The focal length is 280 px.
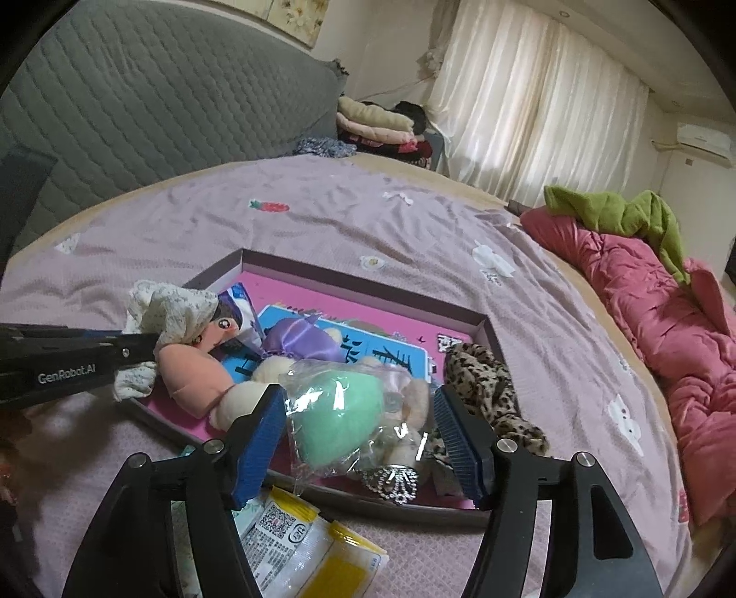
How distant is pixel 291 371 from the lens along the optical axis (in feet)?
0.507

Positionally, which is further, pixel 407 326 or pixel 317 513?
pixel 407 326

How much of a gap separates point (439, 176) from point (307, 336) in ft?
5.065

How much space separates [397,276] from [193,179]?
0.569 m

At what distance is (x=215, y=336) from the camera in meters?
0.167

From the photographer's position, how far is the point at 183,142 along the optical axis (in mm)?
549

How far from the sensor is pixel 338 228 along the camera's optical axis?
1.480ft

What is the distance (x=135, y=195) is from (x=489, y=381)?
0.686 metres

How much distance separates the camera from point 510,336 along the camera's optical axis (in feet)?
1.052

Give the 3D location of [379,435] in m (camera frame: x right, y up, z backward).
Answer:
(0.008, -0.063, -0.139)

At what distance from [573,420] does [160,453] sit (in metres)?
0.367

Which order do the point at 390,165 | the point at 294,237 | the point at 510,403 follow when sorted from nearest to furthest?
the point at 510,403, the point at 294,237, the point at 390,165

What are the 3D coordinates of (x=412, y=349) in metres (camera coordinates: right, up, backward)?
(0.049, -0.033, -0.275)

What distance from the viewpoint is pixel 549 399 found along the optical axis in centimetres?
24.8

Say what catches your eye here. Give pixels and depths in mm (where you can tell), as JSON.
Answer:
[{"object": "green garment", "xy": [612, 207]}, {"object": "pink quilt", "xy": [667, 313]}, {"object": "cream floral cloth", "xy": [170, 308], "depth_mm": 136}, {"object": "grey headboard", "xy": [138, 106]}, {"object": "clear bag", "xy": [341, 410]}, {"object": "leopard-print scrunchie", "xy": [483, 382], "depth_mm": 155}]

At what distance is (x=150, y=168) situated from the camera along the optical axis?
0.481 metres

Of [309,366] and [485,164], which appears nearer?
[309,366]

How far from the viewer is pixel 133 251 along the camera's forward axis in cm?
27.9
